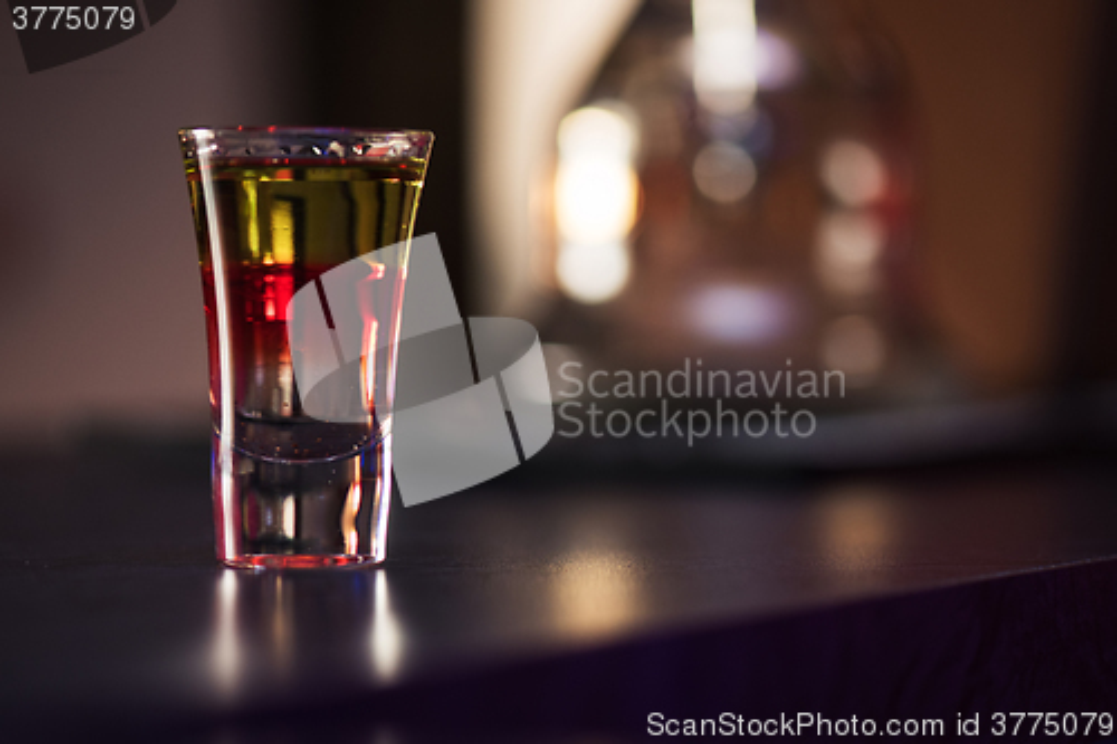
how big is the glass rim at (302, 130) lengthwise
(in m)
Answer: Probably 0.048m.
How far apart are the glass rim at (302, 130) and the glass base at (300, 508) in real space, point to point (m)?
Answer: It comes to 0.072m.
What size is the glass base at (300, 508) along its longest edge (m)?
Answer: 0.033m or so.
Compute the real length of the shot glass. (in m)
Answer: About 0.084m.
depth of the glass rim at (302, 130)
(in m)
Answer: Roughly 0.375m from the viewpoint.
